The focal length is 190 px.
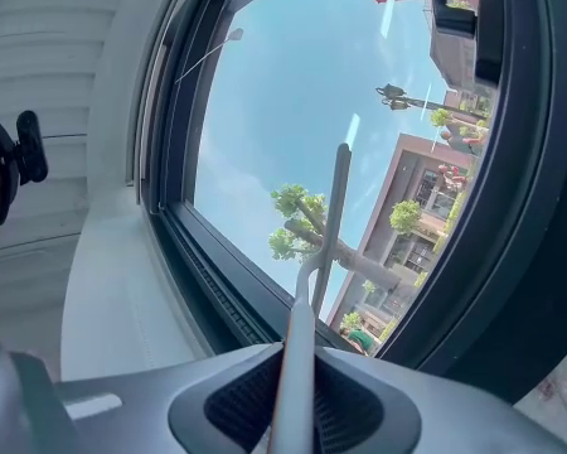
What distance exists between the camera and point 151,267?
414mm

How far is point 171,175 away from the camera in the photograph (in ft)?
2.004

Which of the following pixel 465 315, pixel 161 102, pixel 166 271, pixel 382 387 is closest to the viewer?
pixel 382 387

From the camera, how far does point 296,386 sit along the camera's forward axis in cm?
6.5

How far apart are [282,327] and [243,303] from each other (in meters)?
0.078

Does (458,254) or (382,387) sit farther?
(458,254)

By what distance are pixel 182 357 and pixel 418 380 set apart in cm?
31.3

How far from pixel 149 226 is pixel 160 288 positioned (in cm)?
34.5

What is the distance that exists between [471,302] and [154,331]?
15.84 inches

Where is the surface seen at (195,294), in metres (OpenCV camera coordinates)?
(-0.172, 0.126, 0.341)

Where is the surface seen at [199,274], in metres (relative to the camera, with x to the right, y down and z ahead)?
(-0.161, 0.087, 0.344)

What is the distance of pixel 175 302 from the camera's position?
13.28 inches

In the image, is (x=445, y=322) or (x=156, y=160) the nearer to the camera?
(x=445, y=322)

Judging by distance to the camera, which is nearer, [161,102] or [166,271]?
[166,271]

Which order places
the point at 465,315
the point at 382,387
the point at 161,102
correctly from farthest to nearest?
1. the point at 161,102
2. the point at 465,315
3. the point at 382,387

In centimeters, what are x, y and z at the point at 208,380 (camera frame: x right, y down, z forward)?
(-2.9, 5.4, 5.4)

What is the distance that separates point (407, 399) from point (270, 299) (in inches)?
10.85

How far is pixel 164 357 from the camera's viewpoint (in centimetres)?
22.6

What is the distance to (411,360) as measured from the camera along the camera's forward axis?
0.100m

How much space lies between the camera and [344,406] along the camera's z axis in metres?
0.057

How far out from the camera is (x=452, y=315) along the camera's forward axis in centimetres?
8.3

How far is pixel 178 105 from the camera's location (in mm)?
522

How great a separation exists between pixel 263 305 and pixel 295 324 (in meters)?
0.199
